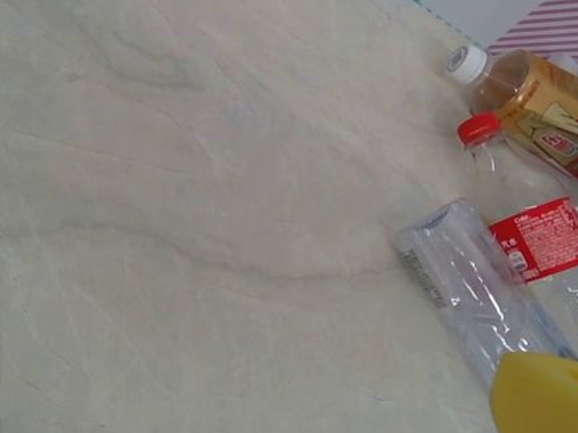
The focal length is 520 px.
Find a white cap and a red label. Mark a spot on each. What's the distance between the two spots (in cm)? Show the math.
White cap: pixel (468, 60), depth ~ 41.9 cm
Red label: pixel (545, 239), depth ~ 34.8 cm
Difference in the image plane ~ 13.9 cm
Depth difference = 41.9 - 34.8 = 7.1 cm
Straight-line distance = sqrt(difference in the image plane**2 + depth difference**2) = sqrt(13.9**2 + 7.1**2) = 15.6 cm
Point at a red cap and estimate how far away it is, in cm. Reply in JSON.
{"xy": [480, 126], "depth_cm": 39.2}
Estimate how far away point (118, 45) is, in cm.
34.6
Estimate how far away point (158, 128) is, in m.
0.33
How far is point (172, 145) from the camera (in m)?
0.33
